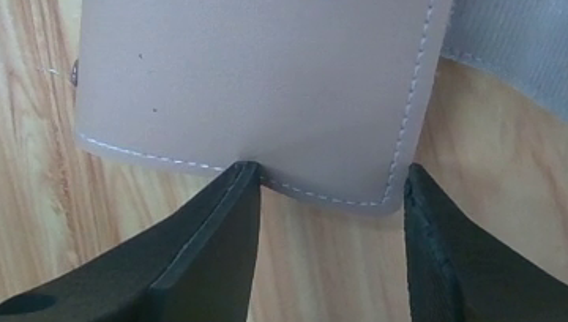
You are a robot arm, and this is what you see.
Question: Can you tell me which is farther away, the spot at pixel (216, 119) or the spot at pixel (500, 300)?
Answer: The spot at pixel (216, 119)

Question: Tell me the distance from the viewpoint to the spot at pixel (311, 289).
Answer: 179 mm

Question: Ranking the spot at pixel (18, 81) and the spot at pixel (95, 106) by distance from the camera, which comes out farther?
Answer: The spot at pixel (18, 81)

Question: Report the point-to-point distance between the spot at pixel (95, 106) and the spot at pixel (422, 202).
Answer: 76 mm

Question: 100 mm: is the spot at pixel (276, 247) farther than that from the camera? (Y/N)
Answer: Y

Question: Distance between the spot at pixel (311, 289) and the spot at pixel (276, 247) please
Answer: 14 mm

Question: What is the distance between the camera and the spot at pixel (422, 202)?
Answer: 115 mm

